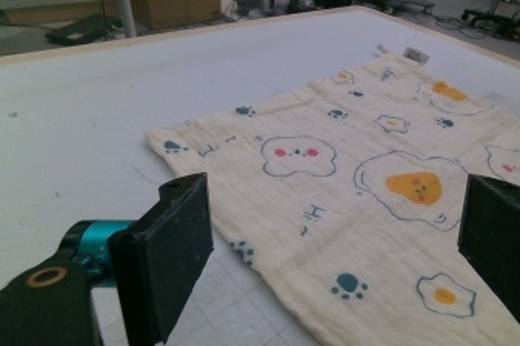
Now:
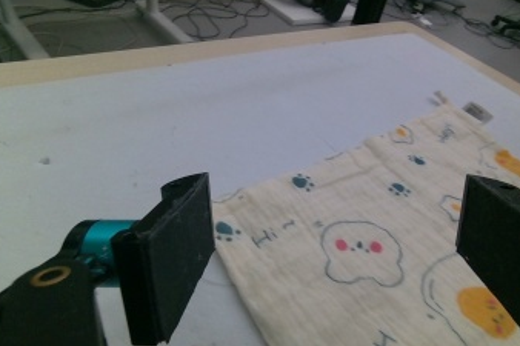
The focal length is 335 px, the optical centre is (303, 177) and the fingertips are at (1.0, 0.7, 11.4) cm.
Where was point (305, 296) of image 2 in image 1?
[243, 184]
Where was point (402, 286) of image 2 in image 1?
[334, 176]
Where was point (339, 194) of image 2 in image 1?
[280, 119]
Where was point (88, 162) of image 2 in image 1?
[52, 113]
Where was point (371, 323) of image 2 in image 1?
[303, 200]
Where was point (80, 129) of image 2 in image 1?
[45, 92]
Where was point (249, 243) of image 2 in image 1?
[195, 155]
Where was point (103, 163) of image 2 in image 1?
[66, 113]
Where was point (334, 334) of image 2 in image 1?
[268, 208]
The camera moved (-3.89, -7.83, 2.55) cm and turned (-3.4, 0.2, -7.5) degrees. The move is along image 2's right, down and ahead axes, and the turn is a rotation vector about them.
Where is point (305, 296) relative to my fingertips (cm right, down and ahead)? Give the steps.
Match in image 1: (243, 184)
Lens distortion: small
Without the rotation = (243, 184) rotated by (3.4, -0.2, 7.5) degrees = (243, 156)
Shift in y = 156 - 296 = -140 px
Pixels from centre = 156 - 177 = -21 px
Depth = (focal length * move down - pixels from centre * move ahead) / shift = (335 * (-7.83) - (-21) * 2.55) / (-140) = (-2623.05 - (-53.55)) / (-140) = -2569.5 / (-140) = 18.4 cm
Right of the camera = (x - centre x) * depth / focal length = (305 - 303) * 18.4 / 335 = 0.1 cm
Down from the camera = (y - centre y) * depth / focal length = (296 - 177) * 18.4 / 335 = 6.5 cm
From the fingertips = (right, down, depth) - fingertips = (0.1, 6.5, 18.4) - (1.0, 0.7, 11.4) = (-0.9, 5.8, 7.0) cm
Between the fingers? no
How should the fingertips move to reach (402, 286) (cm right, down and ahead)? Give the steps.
Match in image 1: (334, 176)
Lens distortion: small
Without the rotation = (334, 176) rotated by (3.4, -0.2, 7.5) degrees = (334, 160)
Shift in y = 160 - 286 = -126 px
Pixels from centre = 160 - 177 = -17 px
Depth = (focal length * move down - pixels from centre * move ahead) / shift = (335 * (-7.83) - (-17) * 2.55) / (-126) = (-2623.05 - (-43.35)) / (-126) = -2579.7 / (-126) = 20.5 cm
Right of the camera = (x - centre x) * depth / focal length = (402 - 303) * 20.5 / 335 = 6.1 cm
Down from the camera = (y - centre y) * depth / focal length = (286 - 177) * 20.5 / 335 = 6.7 cm
From the fingertips = (right, down, depth) - fingertips = (6.1, 6.7, 20.5) - (1.0, 0.7, 11.4) = (5.1, 6.0, 9.1) cm
Between the fingers? no
